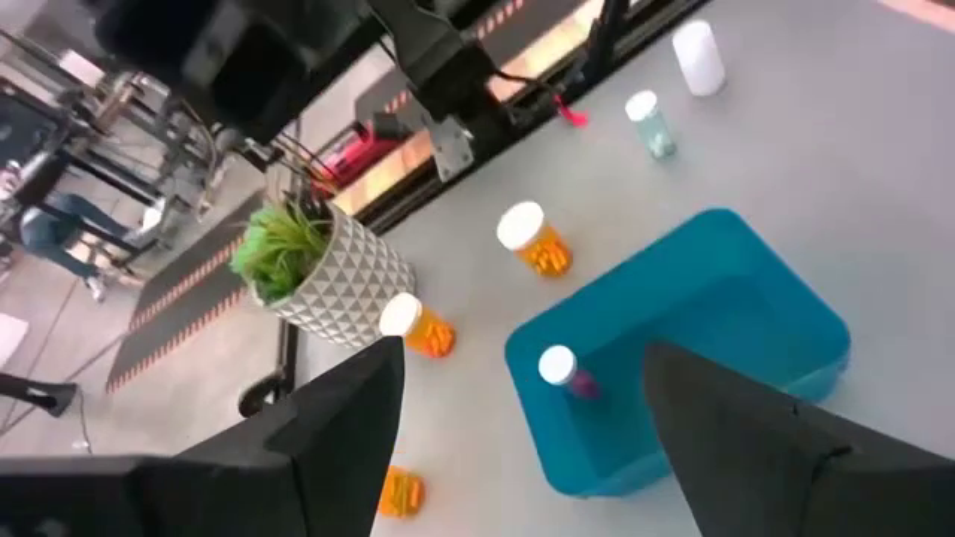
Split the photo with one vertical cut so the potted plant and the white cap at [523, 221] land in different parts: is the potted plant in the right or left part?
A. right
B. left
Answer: B.
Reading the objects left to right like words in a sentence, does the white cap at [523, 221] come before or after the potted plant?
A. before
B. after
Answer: B.
